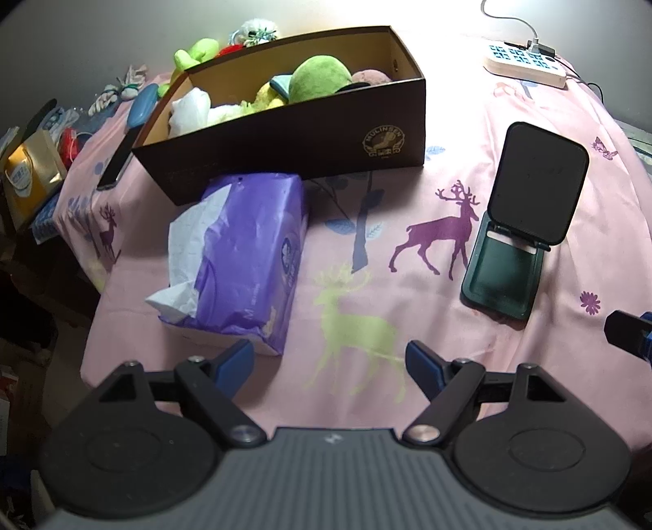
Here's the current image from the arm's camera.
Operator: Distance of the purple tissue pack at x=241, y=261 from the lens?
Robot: It's roughly 0.219 metres from the lens.
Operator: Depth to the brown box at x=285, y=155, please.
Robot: Close to 0.292 metres.
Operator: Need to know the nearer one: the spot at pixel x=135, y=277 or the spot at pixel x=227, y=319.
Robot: Should be the spot at pixel x=227, y=319.
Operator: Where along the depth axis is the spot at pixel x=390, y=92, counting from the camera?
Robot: Somewhere near 0.235 metres.
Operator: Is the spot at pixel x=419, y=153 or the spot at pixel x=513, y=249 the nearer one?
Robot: the spot at pixel x=513, y=249
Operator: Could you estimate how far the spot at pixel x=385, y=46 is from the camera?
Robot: I'd say 0.351 metres.
